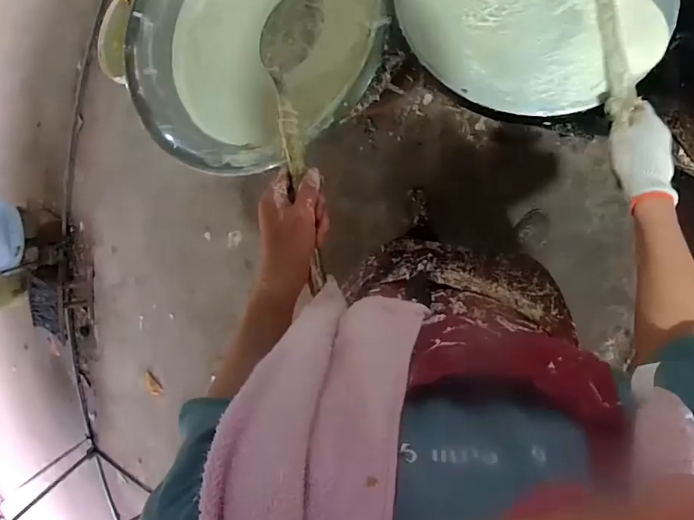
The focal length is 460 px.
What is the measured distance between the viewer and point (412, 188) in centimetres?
134.7

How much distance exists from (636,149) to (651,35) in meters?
0.176

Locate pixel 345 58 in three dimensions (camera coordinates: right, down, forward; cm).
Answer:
(-1.9, -33.4, 73.6)

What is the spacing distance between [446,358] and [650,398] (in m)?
0.137

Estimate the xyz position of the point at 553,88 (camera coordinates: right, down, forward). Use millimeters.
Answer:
(249, -218, 508)

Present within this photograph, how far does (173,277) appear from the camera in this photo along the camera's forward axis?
1.784 metres

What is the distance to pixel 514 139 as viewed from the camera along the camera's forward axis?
1.238 m

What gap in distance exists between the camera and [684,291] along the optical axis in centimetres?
37.5

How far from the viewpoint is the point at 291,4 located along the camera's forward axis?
0.436 metres

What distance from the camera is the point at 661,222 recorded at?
390mm

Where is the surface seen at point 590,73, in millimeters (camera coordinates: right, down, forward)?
(293, -236, 483)

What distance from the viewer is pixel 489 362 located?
291 millimetres

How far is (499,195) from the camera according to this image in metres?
1.314

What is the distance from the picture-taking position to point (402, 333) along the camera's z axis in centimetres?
33.7

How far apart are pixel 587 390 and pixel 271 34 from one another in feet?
1.451
